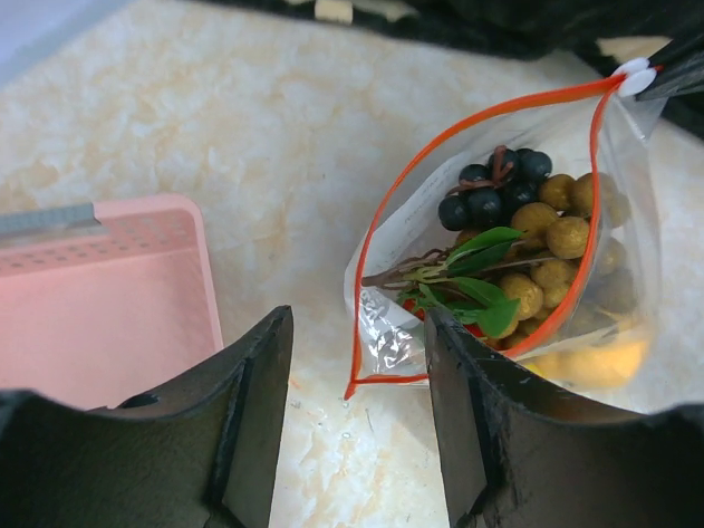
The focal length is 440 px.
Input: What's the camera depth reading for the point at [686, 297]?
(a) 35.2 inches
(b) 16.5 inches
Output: (b)
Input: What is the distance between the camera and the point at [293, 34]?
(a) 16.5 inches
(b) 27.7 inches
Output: (a)
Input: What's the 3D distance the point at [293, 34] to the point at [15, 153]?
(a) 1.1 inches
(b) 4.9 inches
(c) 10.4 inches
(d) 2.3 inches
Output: (c)
